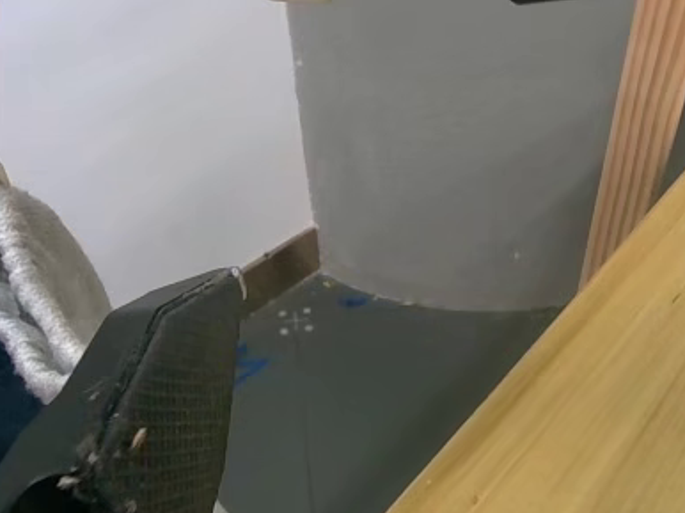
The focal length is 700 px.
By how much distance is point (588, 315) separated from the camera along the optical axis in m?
0.329

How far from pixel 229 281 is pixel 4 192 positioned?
6.3cm

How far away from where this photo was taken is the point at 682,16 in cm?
39.3

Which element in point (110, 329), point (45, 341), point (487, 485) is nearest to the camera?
point (110, 329)

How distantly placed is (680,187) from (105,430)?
0.406 meters

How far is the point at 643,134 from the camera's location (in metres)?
0.447

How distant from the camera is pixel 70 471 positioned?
64 mm

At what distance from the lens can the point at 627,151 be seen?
0.462m

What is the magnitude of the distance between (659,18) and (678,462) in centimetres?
27.2

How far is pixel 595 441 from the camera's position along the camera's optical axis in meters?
0.280

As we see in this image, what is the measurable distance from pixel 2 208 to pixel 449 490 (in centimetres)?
19.7

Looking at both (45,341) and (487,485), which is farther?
(487,485)

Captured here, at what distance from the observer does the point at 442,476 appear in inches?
10.95

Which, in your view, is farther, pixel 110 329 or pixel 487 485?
pixel 487 485

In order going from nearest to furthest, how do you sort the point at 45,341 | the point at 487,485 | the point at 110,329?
1. the point at 110,329
2. the point at 45,341
3. the point at 487,485

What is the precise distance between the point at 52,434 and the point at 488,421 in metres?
0.247

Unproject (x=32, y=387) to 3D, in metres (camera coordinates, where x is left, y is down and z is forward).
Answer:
(0.057, 0.024, 0.137)

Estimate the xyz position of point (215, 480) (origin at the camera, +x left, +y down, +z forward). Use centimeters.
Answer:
(1.5, 2.8, 9.0)

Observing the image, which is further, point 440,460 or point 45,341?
point 440,460

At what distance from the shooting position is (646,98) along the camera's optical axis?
432mm

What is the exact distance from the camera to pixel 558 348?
1.037ft

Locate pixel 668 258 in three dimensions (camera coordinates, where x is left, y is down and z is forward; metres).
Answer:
(-0.174, 0.001, 0.353)

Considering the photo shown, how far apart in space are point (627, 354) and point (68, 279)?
24.7cm
